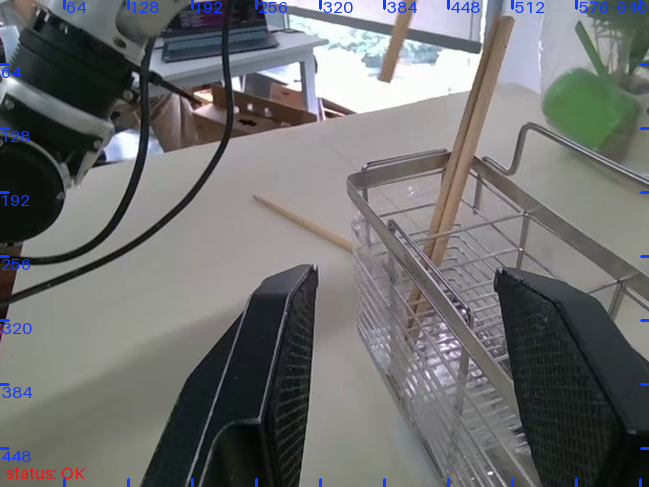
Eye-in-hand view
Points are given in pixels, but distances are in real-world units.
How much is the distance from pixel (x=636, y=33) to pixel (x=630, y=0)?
Close to 1.3in.
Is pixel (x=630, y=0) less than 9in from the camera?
No.
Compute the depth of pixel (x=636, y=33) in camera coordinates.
18.9in from the camera.
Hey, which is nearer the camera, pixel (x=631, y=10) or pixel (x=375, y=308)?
Going with pixel (x=375, y=308).
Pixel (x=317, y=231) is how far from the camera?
I'd say 19.6in.
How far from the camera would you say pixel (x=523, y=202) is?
Depth: 10.7in.
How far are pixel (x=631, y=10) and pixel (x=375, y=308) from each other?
About 16.7in.
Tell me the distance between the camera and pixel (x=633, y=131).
Pixel (x=633, y=131) sits about 20.4in away.
